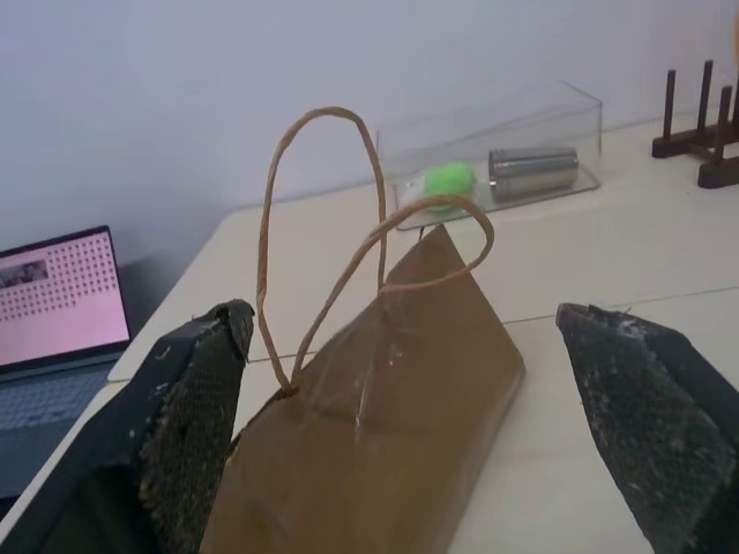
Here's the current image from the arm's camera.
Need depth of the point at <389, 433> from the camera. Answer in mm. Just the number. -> 216
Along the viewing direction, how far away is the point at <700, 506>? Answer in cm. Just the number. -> 6.2
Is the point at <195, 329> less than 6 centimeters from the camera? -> no
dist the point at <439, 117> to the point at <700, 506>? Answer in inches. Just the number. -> 25.6
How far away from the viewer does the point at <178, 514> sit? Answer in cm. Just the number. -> 6.5
